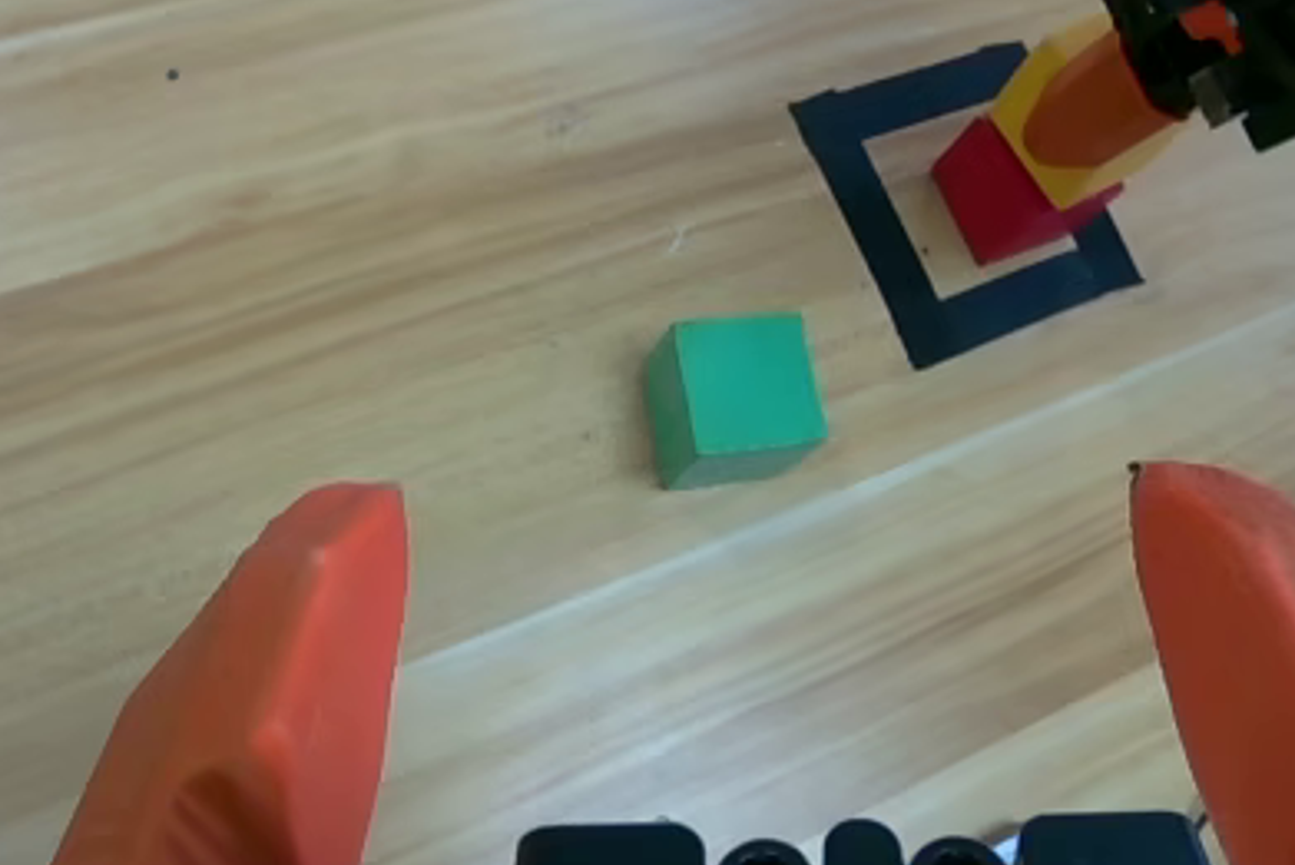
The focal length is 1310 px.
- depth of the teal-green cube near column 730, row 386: 37 centimetres.
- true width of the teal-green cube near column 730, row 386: 5 centimetres.
